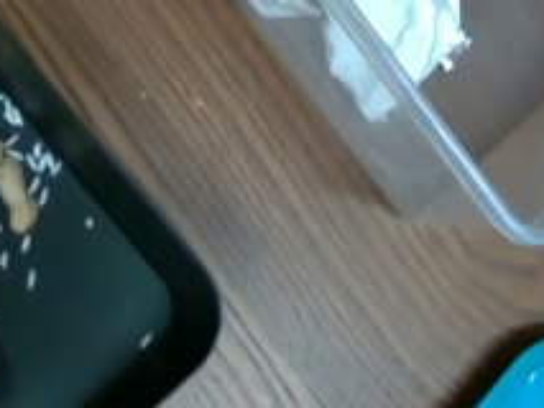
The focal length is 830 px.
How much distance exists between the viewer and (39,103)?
314mm

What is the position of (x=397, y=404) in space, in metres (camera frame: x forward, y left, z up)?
(0.359, -0.055, -0.087)

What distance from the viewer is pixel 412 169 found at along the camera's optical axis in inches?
12.74

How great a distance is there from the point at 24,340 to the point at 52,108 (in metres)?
0.086

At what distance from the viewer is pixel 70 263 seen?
0.321 metres

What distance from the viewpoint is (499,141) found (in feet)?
1.252

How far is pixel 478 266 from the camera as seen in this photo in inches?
14.75

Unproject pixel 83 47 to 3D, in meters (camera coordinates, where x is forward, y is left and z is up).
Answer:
(0.330, 0.073, 0.062)

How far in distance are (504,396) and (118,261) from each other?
0.180m

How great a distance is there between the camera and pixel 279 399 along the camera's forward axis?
1.127 ft

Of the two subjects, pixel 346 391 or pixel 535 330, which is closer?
pixel 346 391

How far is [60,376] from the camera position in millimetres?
318

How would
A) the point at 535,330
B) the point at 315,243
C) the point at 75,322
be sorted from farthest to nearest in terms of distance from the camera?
the point at 535,330 → the point at 315,243 → the point at 75,322

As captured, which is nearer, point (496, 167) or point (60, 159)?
point (60, 159)

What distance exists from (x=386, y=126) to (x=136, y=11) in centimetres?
11.2

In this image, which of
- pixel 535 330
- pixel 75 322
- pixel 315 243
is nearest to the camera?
pixel 75 322

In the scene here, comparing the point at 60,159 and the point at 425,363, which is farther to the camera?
the point at 425,363

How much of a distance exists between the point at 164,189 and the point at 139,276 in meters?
0.036

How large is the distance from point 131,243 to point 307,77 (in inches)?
3.87

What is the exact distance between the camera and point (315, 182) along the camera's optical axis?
35.4cm

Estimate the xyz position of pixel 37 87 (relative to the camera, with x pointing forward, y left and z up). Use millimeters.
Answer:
(311, 86, 43)

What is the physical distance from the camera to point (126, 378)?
32.5cm

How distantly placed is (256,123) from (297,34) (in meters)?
0.043
